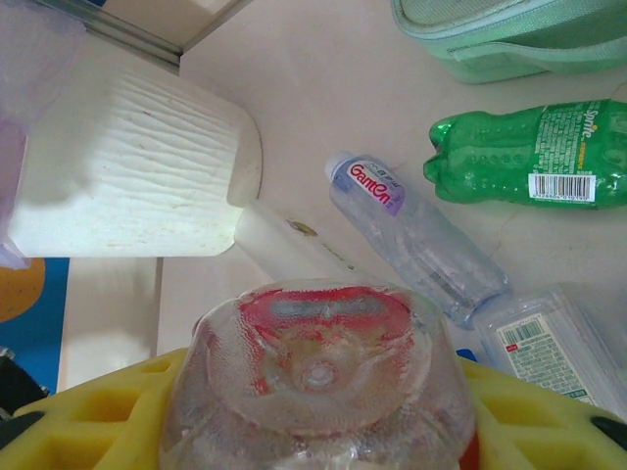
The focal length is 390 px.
If the robot picked up the translucent white bottle seen at 432,255, it would carry it to the green bottle seen at 555,156 by moving it to the right in the frame.
Toward the translucent white bottle seen at 432,255, the green bottle seen at 555,156 must move in the image in this vertical direction: down.
